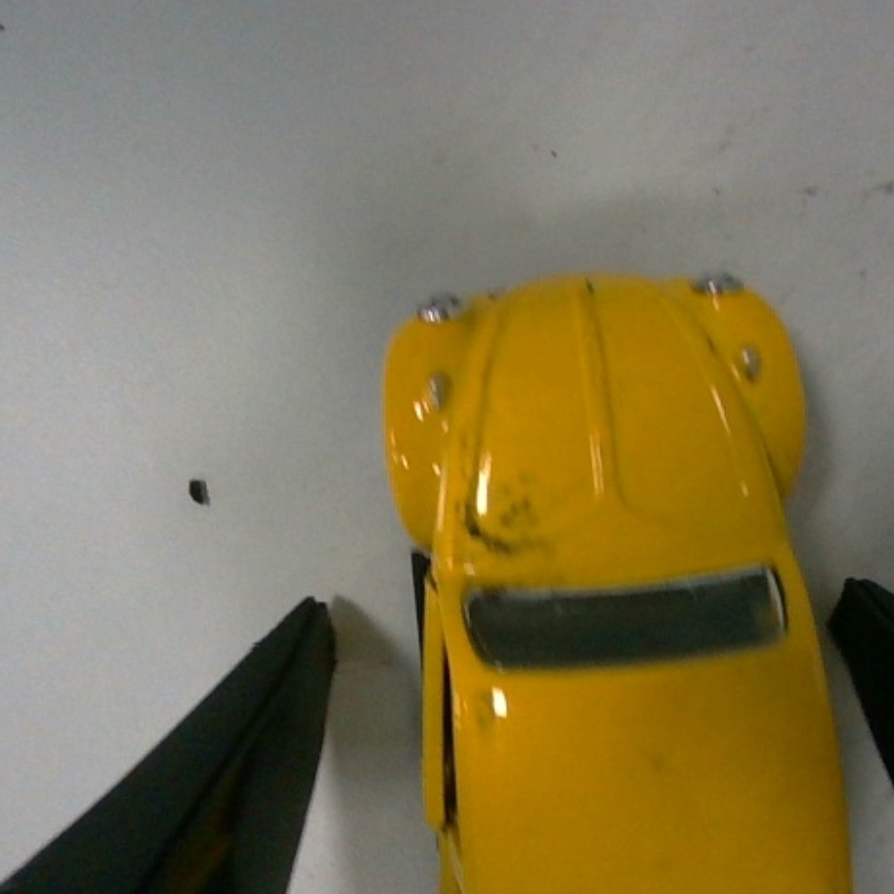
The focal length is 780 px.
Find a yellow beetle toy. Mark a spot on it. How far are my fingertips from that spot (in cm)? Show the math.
Where the fingertips would meet: pixel (548, 610), depth ≈ 10.0 cm
Yellow beetle toy: pixel (616, 583), depth ≈ 7.8 cm
Ahead = object depth − fingertip depth = 7.8 − 10.0 = -2.2 cm
Right of the fingertips ≈ 0.5 cm
Down from the fingertips ≈ -0.8 cm
Distance = √(ahead² + right² + down²) = √((-2.2)² + 0.5² + (-0.8)²) = 2.4 cm
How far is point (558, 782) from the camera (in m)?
0.075
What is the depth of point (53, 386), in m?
0.105
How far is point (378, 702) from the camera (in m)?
0.100
